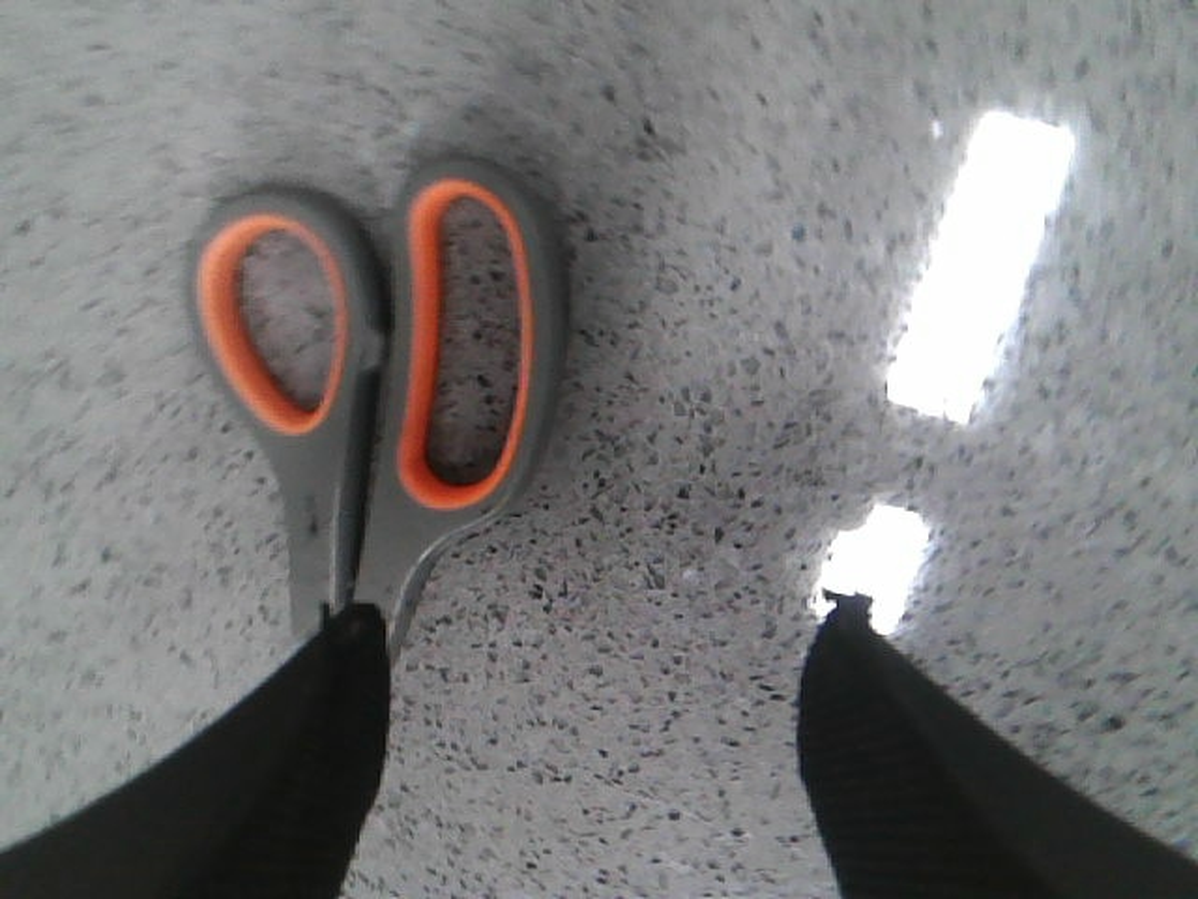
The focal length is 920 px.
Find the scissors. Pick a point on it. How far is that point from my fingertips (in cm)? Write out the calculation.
Where the fingertips would meet: pixel (597, 674), depth ≈ 11.6 cm
Scissors: pixel (371, 515), depth ≈ 19.1 cm
Ahead = object depth - fingertip depth = 19.1 - 11.6 = 7.5 cm
Right of the fingertips ≈ -4.7 cm
Down from the fingertips ≈ -1.2 cm
Distance = sqrt(ahead^2 + right^2 + down^2) = sqrt(7.5^2 + (-4.7)^2 + (-1.2)^2) = 8.9 cm
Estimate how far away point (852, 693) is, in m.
0.097
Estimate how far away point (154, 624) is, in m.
0.217
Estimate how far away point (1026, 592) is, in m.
0.182
